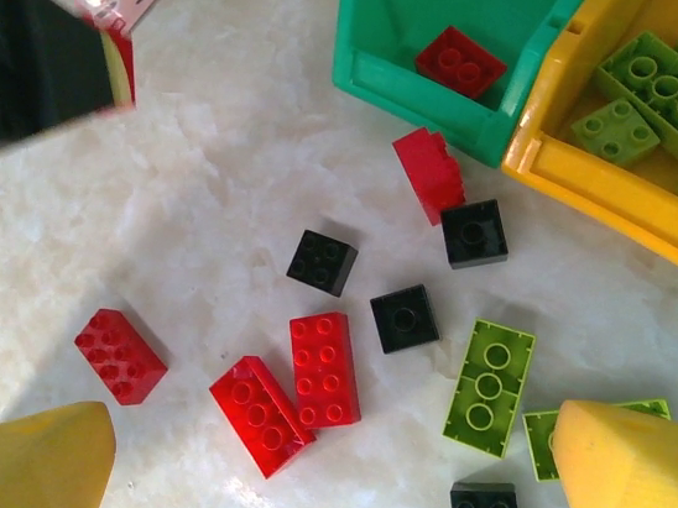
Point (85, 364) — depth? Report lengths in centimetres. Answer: ~35.6 cm.
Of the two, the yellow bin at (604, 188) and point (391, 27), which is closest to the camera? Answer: The yellow bin at (604, 188).
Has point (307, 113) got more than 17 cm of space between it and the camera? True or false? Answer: True.
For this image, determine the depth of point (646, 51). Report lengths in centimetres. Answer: ~26.1 cm.
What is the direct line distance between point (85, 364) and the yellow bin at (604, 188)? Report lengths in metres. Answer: ~0.356 m.
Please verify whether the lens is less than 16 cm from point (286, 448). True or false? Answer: False.
